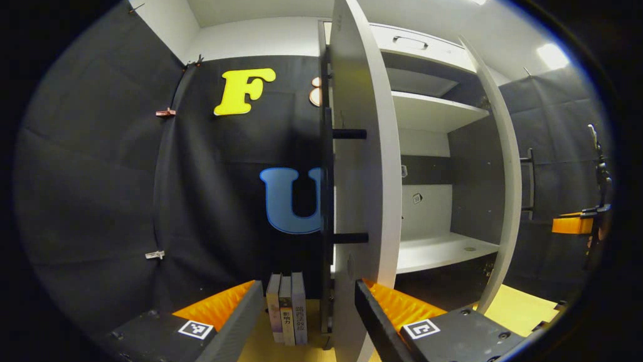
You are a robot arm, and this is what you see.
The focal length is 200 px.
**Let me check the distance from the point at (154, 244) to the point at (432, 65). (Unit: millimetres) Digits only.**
1213

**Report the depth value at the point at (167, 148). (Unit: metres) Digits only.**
0.652

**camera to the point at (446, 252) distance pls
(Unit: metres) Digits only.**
0.437

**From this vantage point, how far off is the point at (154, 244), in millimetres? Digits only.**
541

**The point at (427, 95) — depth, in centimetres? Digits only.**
66.2

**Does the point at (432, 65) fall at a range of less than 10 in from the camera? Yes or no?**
No

